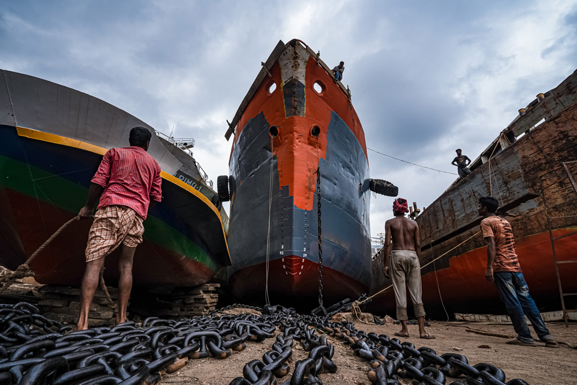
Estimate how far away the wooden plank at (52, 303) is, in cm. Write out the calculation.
Opposite edges: (38, 301), (68, 304)
Real span ≈ 37.4 cm
Span in the image = sqrt((68 - 38)^2 + (304 - 301)^2) = 30 px
Focal length ≈ 270 px
Distance from the camera = focal length * real span / span in the image = 270 * 37.4 / 30 = 336.6 cm
